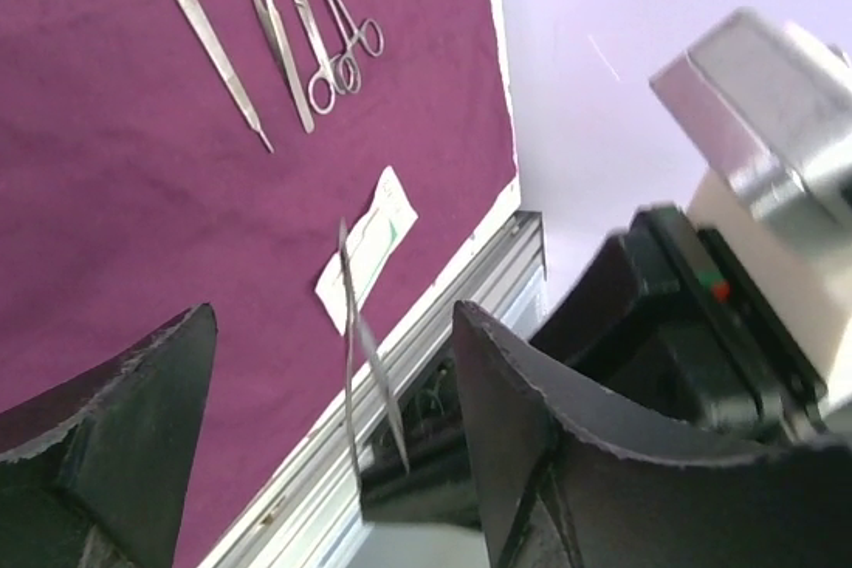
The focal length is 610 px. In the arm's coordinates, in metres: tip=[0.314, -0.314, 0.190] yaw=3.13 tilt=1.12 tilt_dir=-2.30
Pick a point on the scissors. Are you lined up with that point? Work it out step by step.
Scissors: pixel (355, 324)
Going straight down, the gripper lands at: (9, 242)
Error right in the picture ~ 0.245 m
Error up in the picture ~ -0.092 m
Picture right, in the arm's axes = (cos(yaw), sin(yaw)) = (cos(3.13), sin(3.13)) = (-1.000, 0.012)
Picture up, in the arm's axes = (-sin(yaw), cos(yaw)) = (-0.012, -1.000)
Move = error right * picture right + error up * picture up = 0.245 * (-1.000, 0.012) + (-0.092) * (-0.012, -1.000) = (-0.244, 0.095) m
Target = tip + move = (0.314, -0.314) + (-0.244, 0.095) = (0.070, -0.219) m
Distance to move = sqrt((-0.244)**2 + 0.095**2) = 0.262 m
Lined up (within 0.02 m)? 0.262 >= 0.02, so no
